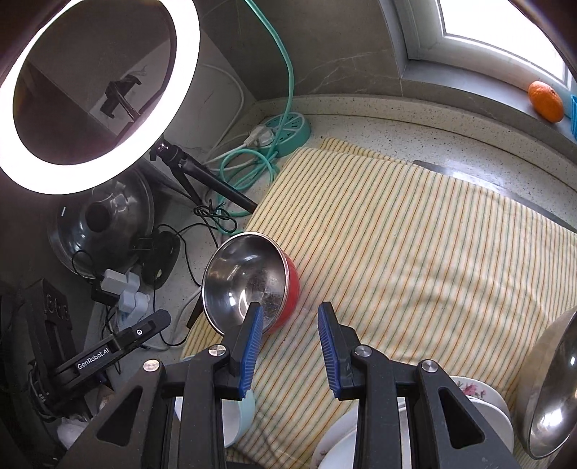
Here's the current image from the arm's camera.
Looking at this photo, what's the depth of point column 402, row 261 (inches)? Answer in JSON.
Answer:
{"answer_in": 8.1}
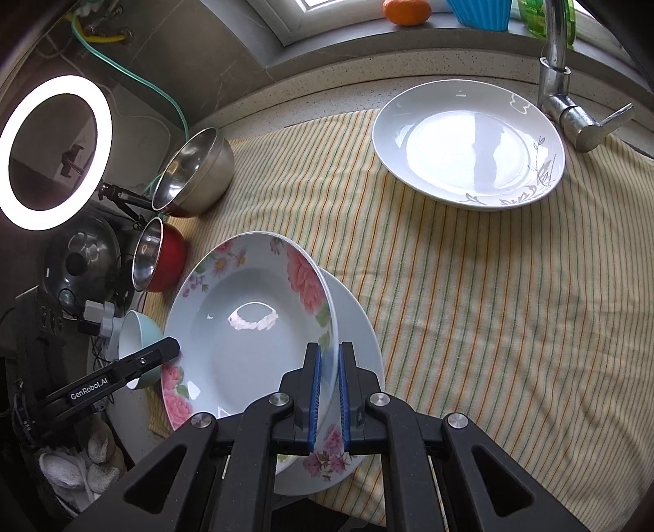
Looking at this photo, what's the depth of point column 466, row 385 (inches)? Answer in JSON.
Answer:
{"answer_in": 5.7}
